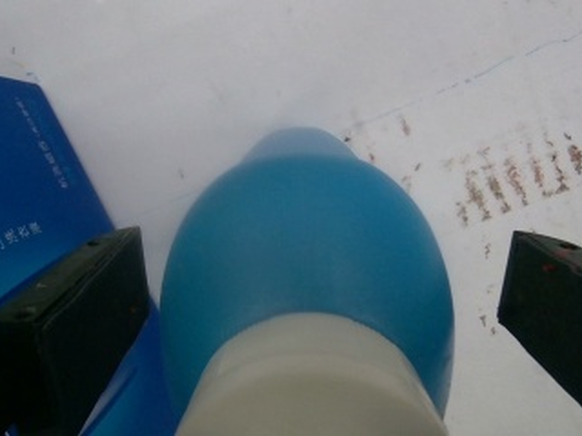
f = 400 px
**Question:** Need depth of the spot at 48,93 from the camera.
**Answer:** 0.210 m or so.

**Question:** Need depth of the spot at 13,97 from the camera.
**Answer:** 0.185 m or so.

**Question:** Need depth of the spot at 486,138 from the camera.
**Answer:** 0.216 m or so.

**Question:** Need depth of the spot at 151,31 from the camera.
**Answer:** 0.202 m or so.

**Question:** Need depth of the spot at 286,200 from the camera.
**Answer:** 0.061 m or so.

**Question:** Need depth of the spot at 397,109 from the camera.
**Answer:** 0.212 m or so.

